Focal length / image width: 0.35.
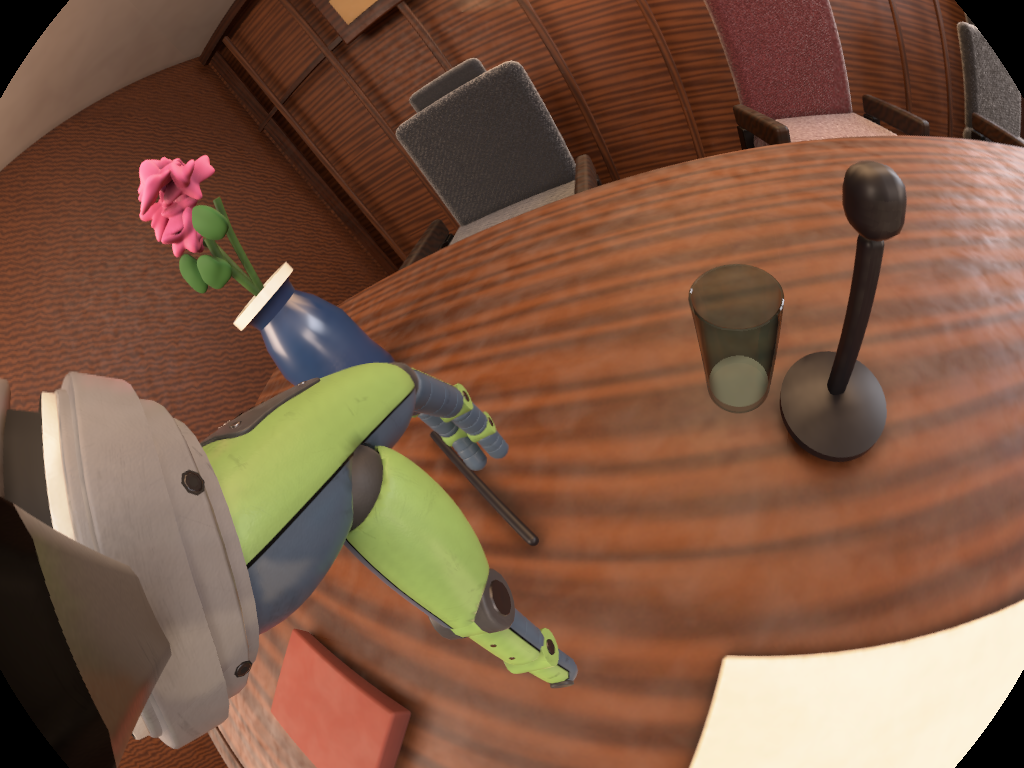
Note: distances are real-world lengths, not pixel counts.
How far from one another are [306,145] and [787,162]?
285.8 centimetres

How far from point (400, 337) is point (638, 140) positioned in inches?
77.85

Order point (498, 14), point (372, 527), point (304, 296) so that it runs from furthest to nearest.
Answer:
point (498, 14)
point (304, 296)
point (372, 527)

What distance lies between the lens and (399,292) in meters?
0.80

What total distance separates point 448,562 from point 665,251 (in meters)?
0.46

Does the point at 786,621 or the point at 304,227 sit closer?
the point at 786,621

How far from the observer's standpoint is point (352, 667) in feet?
0.87

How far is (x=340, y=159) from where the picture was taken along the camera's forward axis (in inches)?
78.69

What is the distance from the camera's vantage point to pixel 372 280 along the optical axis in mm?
2730

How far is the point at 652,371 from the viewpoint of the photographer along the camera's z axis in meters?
0.32

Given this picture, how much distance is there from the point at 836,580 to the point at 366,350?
615 mm

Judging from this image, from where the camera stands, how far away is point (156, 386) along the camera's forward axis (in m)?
1.17

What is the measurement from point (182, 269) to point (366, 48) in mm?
2151

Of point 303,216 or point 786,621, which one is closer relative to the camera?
point 786,621

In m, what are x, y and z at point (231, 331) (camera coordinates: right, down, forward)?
(-1.667, -0.312, 1.623)

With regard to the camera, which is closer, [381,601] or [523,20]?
[381,601]

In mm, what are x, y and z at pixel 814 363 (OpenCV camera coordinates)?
(251, -17, 217)

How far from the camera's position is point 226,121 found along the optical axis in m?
1.45

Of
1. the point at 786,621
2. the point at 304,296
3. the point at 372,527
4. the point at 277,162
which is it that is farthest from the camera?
the point at 277,162

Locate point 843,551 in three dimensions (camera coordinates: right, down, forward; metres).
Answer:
(0.227, 0.114, 0.145)

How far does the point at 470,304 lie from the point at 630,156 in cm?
191.6

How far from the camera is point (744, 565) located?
0.18 metres

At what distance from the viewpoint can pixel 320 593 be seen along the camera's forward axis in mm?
350
